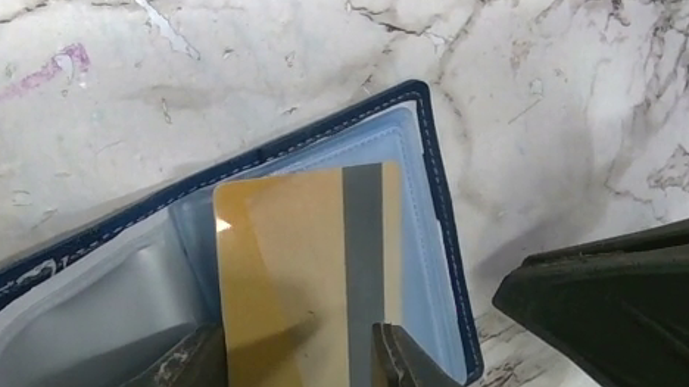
Operator: find the forward offset of the tan-gold credit card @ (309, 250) from the fingertips along the gripper's pointing direction
Answer in m.
Robot: 0.020 m.
Operator: How far left or right of the fingertips is the tan-gold credit card? Answer in m.
Robot: 0.002 m to the right.
